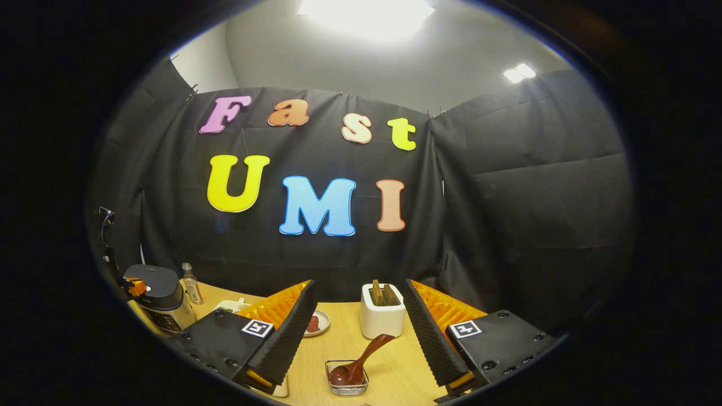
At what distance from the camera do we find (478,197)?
2.669 ft

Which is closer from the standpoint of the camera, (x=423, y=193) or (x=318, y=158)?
(x=318, y=158)

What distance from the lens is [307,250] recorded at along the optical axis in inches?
33.12

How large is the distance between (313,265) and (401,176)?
77.2cm

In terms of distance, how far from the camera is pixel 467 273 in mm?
775

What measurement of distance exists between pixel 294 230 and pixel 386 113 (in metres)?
1.095

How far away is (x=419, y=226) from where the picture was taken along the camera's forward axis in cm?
105.5

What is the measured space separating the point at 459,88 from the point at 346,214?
2257 millimetres

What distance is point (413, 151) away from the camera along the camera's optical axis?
3.849 ft

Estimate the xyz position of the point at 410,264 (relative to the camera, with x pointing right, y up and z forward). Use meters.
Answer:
(0.297, -0.395, 1.025)

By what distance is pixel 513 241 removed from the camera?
0.578 meters

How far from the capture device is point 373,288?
523mm

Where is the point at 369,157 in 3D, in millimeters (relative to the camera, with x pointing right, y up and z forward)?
(45, 336, 1039)

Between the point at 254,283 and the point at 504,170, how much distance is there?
1396 mm

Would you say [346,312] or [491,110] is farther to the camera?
[491,110]

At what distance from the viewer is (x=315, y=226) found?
0.866 metres

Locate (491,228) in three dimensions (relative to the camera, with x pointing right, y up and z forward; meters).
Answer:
(0.626, -0.116, 0.707)

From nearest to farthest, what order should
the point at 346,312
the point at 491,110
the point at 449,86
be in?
the point at 346,312, the point at 491,110, the point at 449,86

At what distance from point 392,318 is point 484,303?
0.573 meters

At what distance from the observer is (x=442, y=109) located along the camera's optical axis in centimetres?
146.1

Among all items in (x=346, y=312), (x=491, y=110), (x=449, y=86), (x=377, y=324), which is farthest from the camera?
(x=449, y=86)

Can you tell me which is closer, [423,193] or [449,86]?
[423,193]

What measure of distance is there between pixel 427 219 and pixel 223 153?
126.8 centimetres
